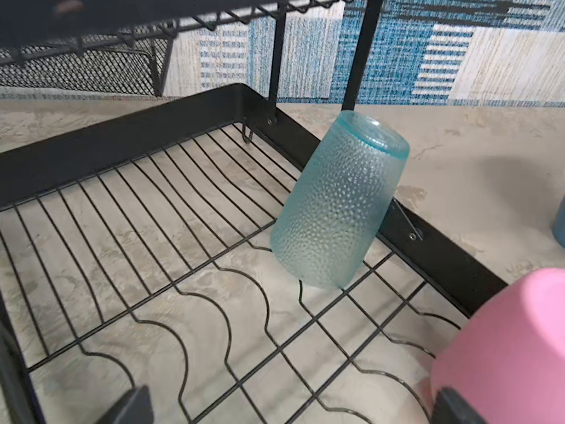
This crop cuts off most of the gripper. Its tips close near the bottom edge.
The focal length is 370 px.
Give the lateral move that would center the gripper on the opaque pink cup.
(a) 120 millimetres left
(b) 120 millimetres right

b

Give the lateral move that would center the gripper on the grey-teal tumbler.
(a) 29 millimetres right
(b) 29 millimetres left

a

Say the depth of the grey-teal tumbler.
(a) 285 millimetres
(b) 515 millimetres
(c) 87 millimetres
(d) 157 millimetres

a

How far does the hand have to reach forward to get level with the opaque pink cup?
(a) 9 millimetres
(b) 33 millimetres
(c) 61 millimetres
(d) 17 millimetres

c

